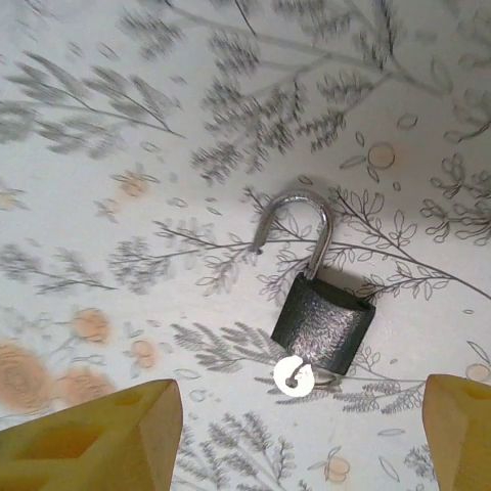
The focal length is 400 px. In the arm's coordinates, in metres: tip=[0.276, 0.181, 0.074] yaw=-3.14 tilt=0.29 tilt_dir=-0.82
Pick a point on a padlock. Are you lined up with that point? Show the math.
Padlock: pixel (323, 324)
Where the gripper would land: (328, 314)
Offset right in the picture ≈ -0.002 m
Offset up in the picture ≈ -0.005 m
Picture right, in the arm's axes = (cos(yaw), sin(yaw)) = (cos(-3.14), sin(-3.14)) = (-1.000, -0.002)
Picture up, in the arm's axes = (-sin(yaw), cos(yaw)) = (0.002, -1.000)
Move = offset right × picture right + offset up × picture up = -0.002 × (-1.000, -0.002) + (-0.005) × (0.002, -1.000) = (0.002, 0.005) m
New position = tip + move = (0.276, 0.181) + (0.002, 0.005) = (0.278, 0.186) m
Distance to move = √(0.002² + 0.005²) = 0.005 m
Lined up (within 0.02 m)? 0.005 < 0.02, so yes
